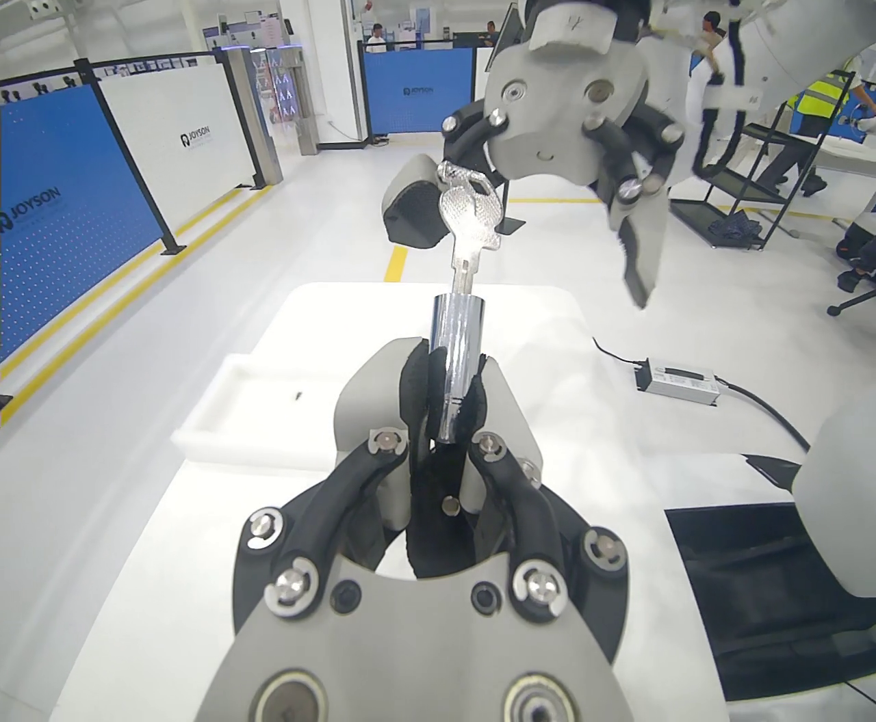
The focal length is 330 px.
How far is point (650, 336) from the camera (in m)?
1.510
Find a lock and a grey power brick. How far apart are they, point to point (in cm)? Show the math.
Lock: pixel (458, 342), depth ≈ 11.7 cm
Grey power brick: pixel (677, 379), depth ≈ 121.8 cm
Difference in the image plane ≈ 97.7 cm
Depth difference = 121.8 - 11.7 = 110.1 cm
Straight-line distance = sqrt(difference in the image plane^2 + depth difference^2) = sqrt(97.7^2 + 110.1^2) = 147.2 cm
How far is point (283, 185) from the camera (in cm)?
342.7
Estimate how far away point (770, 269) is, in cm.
188.2
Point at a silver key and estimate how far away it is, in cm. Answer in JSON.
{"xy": [469, 225], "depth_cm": 12.7}
